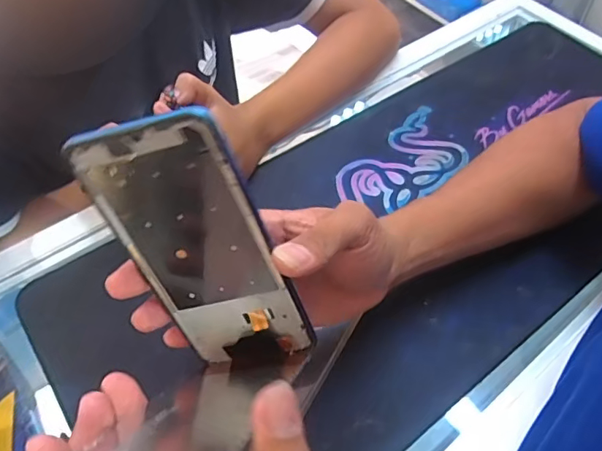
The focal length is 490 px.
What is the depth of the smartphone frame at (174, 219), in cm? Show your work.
Opposite edges: (114, 126), (230, 360)
Actual size ~ 14.1 cm
Size in the image = sqrt((230 - 114)**2 + (360 - 126)**2) = 261 px
Depth = focal length * actual size / size in the image = 490 * 14.1 / 261 = 26.5 cm
